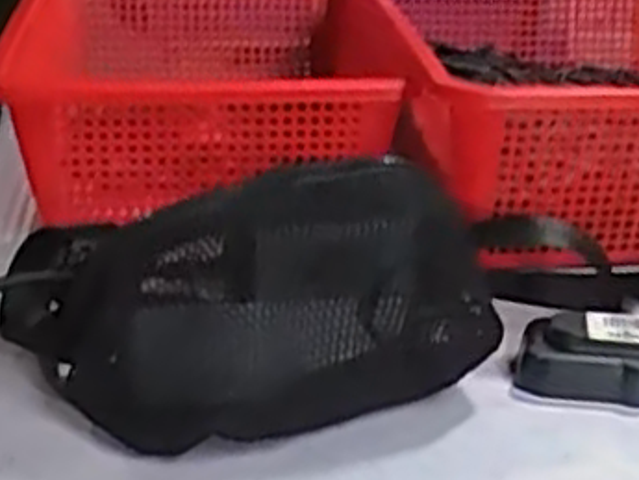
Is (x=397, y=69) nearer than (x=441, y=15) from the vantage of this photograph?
Yes

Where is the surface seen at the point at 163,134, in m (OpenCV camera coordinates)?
(-0.086, -0.058, 0.670)

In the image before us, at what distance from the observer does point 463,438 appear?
523 mm

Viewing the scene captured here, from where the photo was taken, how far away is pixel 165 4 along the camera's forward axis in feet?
2.977

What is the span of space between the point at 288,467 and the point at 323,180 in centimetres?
12.7

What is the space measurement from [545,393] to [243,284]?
0.499 feet

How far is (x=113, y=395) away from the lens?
0.546 m

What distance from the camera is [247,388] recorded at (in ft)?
1.704

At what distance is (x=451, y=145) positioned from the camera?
0.653 metres

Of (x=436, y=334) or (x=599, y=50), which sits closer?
(x=436, y=334)

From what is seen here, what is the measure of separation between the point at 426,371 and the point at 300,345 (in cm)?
6.5

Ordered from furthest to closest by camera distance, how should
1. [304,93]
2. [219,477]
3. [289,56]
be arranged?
[289,56] → [304,93] → [219,477]

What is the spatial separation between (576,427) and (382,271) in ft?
0.390

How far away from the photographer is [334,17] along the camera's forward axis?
868mm

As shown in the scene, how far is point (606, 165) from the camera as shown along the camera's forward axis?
65.7 centimetres

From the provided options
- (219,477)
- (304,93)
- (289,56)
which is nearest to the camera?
(219,477)

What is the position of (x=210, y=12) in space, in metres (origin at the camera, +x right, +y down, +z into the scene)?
(-0.083, -0.174, 0.922)

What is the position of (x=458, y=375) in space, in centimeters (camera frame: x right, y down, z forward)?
(6.3, 6.1, 54.2)

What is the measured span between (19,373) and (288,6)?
0.426 metres

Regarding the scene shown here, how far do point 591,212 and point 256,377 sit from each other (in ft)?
0.844

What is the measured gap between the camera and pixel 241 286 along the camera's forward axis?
0.505 metres

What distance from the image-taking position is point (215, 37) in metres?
0.919
